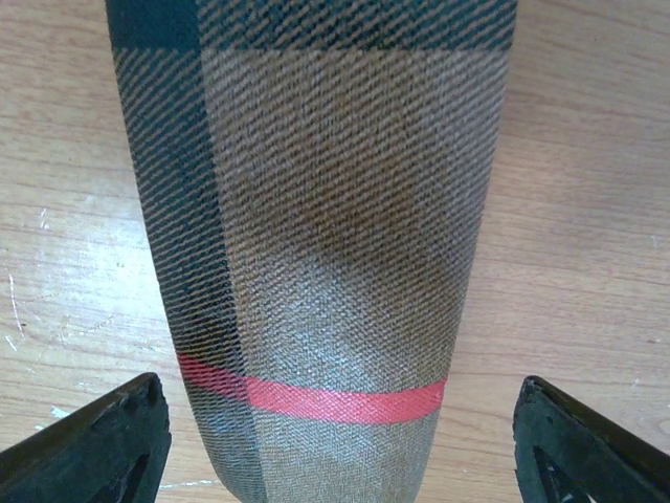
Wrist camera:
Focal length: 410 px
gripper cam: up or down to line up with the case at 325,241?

Needs to go up.

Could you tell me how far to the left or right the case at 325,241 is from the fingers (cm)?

It comes to 0.3 cm left.

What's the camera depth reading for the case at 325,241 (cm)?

That's 6.4 cm.

